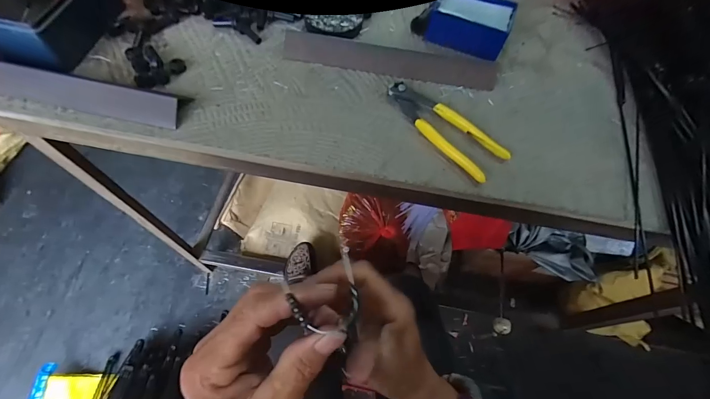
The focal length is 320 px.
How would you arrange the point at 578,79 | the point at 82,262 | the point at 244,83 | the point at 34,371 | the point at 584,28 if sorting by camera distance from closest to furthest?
the point at 244,83, the point at 578,79, the point at 584,28, the point at 34,371, the point at 82,262

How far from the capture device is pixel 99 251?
113.7 cm

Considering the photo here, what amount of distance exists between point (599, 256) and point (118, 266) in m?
1.520

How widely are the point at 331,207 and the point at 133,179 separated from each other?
31.71 inches

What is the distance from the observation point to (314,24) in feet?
1.545

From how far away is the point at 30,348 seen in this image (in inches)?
38.09

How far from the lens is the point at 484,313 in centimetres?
106.0

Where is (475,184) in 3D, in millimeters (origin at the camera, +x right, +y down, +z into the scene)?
(135, -17, 363)

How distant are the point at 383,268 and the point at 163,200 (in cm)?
88.6

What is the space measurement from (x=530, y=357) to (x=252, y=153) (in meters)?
1.143

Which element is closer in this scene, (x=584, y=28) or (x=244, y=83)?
(x=244, y=83)

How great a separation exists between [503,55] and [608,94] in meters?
0.155

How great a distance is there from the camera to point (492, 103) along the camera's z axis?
43.6 centimetres

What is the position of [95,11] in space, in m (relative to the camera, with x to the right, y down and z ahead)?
(-0.338, -0.245, 0.423)

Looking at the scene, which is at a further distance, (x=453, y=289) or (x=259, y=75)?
(x=453, y=289)

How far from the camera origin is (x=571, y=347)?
3.305 ft

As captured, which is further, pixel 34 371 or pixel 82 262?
pixel 82 262

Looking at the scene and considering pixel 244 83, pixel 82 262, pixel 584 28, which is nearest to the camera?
pixel 244 83

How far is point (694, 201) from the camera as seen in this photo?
35.7cm

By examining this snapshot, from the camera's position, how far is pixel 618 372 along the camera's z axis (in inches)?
37.90

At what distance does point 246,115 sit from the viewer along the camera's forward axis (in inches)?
15.37

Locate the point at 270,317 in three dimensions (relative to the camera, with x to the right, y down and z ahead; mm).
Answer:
(-42, 59, 162)

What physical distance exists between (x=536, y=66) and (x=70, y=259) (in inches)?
57.36
